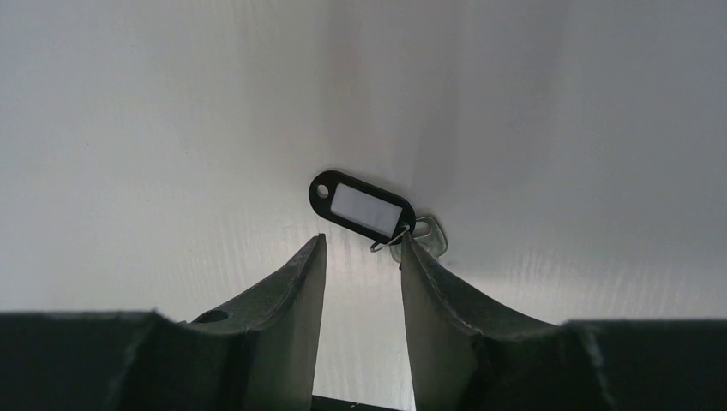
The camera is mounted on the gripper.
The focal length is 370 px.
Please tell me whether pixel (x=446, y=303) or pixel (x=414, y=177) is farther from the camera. pixel (x=414, y=177)
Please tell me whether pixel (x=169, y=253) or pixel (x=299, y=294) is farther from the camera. pixel (x=169, y=253)
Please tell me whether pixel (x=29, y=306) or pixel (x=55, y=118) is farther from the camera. pixel (x=29, y=306)
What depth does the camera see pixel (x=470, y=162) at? around 145 millimetres
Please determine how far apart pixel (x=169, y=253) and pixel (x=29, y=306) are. around 134 millimetres
